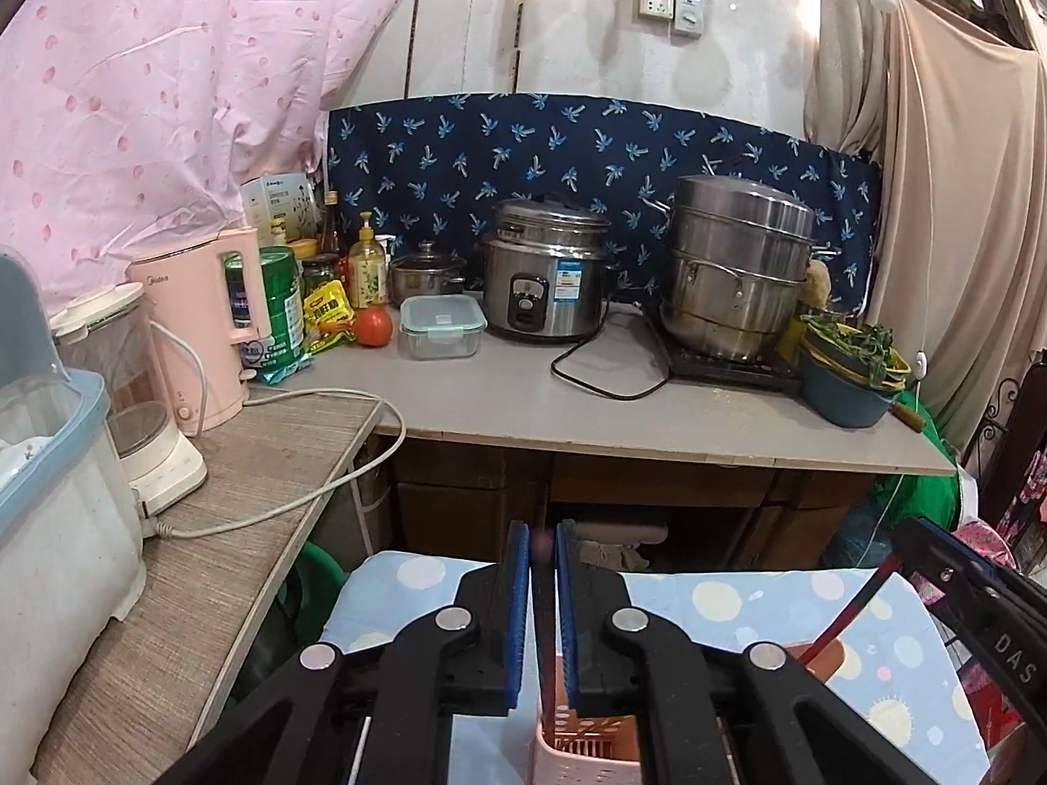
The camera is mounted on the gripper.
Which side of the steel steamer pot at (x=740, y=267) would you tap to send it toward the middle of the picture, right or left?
Right.
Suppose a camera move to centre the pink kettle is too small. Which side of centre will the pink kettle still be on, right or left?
Left.
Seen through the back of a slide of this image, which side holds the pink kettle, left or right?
Right.
